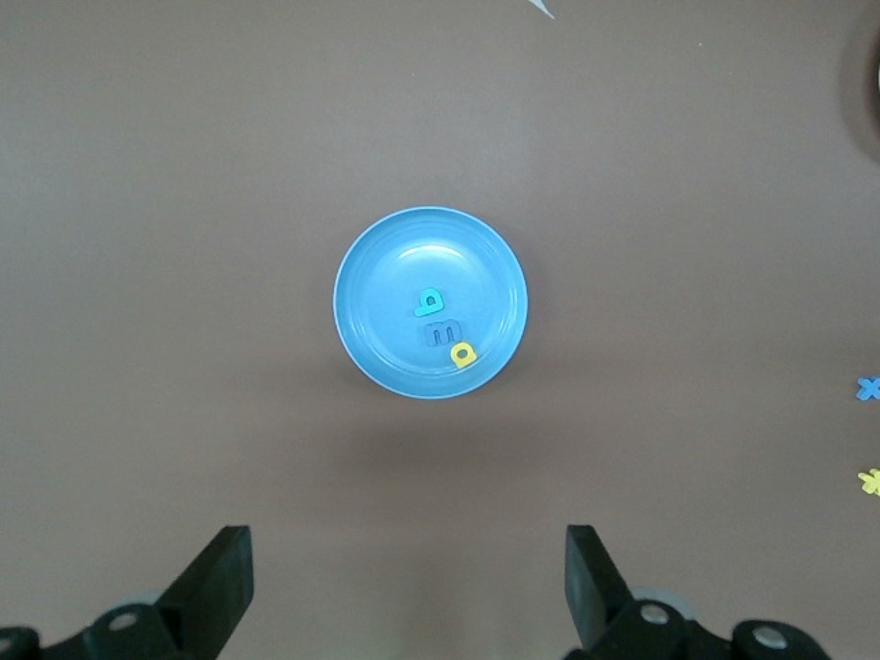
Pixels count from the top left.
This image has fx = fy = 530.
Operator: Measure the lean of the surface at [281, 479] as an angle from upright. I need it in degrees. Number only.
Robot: 90
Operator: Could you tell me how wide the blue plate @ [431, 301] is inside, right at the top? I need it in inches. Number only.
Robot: 7
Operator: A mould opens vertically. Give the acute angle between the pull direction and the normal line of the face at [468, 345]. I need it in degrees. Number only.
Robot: 7
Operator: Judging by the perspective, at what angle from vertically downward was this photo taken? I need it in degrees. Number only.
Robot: 9
